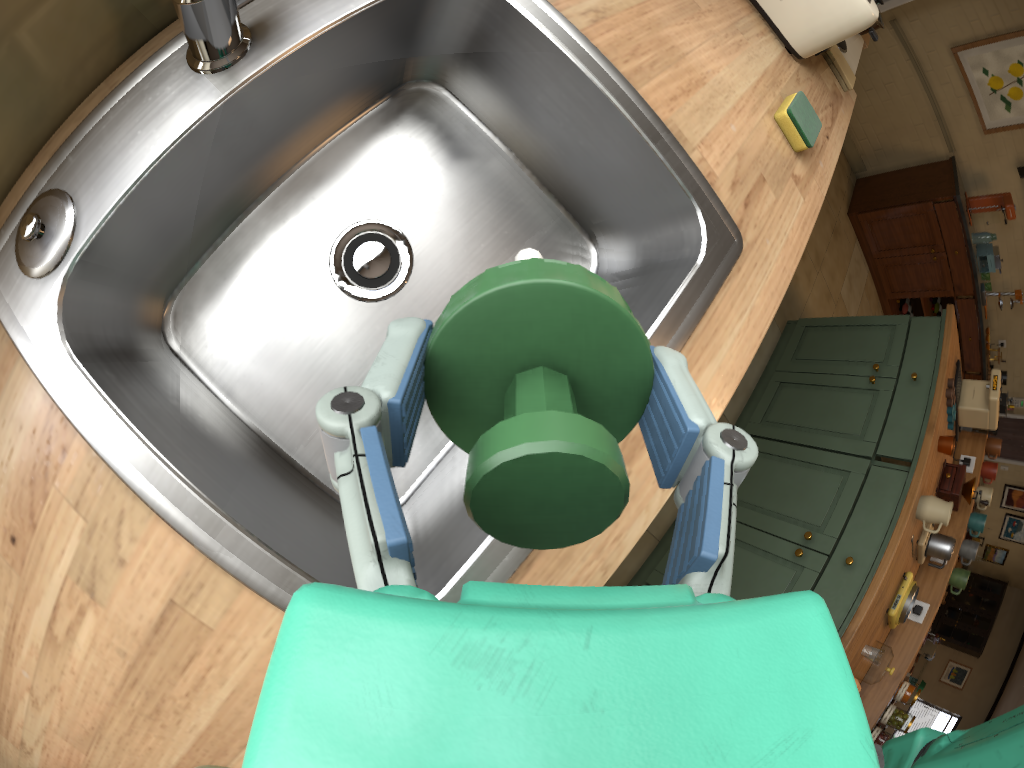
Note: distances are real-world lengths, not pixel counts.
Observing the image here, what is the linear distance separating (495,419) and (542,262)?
4.8 cm

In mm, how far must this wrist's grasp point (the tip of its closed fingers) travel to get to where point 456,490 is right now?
288

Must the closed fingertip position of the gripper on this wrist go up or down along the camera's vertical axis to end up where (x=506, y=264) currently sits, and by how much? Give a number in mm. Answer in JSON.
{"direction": "up", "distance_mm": 32}

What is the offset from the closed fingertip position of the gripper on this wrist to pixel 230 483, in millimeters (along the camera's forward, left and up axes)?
(140, 222, -77)

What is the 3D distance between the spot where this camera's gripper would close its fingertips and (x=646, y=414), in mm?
35

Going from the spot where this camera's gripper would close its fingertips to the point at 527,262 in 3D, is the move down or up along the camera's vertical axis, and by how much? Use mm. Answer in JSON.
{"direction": "up", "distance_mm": 32}

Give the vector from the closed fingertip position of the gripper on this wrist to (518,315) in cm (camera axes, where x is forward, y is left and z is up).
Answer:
(-1.9, 0.6, 1.6)

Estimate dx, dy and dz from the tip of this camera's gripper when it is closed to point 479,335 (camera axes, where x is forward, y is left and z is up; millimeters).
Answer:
(-15, 17, 11)

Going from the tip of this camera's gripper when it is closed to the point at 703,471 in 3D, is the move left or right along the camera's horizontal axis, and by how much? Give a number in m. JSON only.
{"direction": "right", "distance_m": 0.036}

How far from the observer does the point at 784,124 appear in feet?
1.38

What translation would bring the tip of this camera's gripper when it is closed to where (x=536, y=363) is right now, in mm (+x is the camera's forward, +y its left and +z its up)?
(-11, 1, 4)

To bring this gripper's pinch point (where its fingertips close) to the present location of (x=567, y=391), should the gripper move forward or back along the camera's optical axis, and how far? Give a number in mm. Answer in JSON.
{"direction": "back", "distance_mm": 17}

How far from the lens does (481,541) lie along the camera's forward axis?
0.31 metres

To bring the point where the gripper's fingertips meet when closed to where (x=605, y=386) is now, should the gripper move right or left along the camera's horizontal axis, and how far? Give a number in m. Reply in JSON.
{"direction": "right", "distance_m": 0.019}

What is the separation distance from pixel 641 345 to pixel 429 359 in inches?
2.31

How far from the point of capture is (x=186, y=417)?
0.915 feet

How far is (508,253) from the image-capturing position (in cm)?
47.6

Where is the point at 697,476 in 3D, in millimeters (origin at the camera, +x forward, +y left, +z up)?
(93, -44, -22)

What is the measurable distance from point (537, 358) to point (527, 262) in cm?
2.7

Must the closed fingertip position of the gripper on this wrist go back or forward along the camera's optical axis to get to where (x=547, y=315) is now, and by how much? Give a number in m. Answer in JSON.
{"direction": "back", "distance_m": 0.019}
